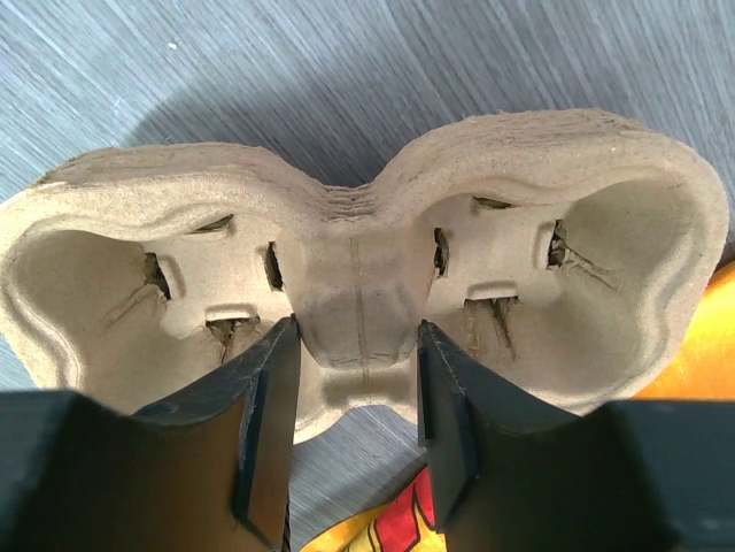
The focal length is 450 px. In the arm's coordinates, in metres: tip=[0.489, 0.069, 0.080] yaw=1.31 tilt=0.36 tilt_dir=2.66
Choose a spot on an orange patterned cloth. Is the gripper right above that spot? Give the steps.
Orange patterned cloth: at (399, 526)
Going straight down, the gripper lands at: (360, 329)
Offset right in the image ≈ 0.023 m
Offset up in the image ≈ -0.160 m
Image right, in the arm's axes = (cos(yaw), sin(yaw)) = (cos(1.31), sin(1.31)) = (0.258, 0.966)
Image up, in the arm's axes = (-sin(yaw), cos(yaw)) = (-0.966, 0.258)
Move = offset right * image right + offset up * image up = 0.023 * (0.258, 0.966) + (-0.160) * (-0.966, 0.258) = (0.160, -0.019) m
Target = tip + move = (0.489, 0.069) + (0.160, -0.019) = (0.649, 0.050) m
Length of the move = sqrt(0.160^2 + (-0.019)^2) = 0.161 m
Lined up (within 0.02 m)? 0.161 >= 0.02, so no
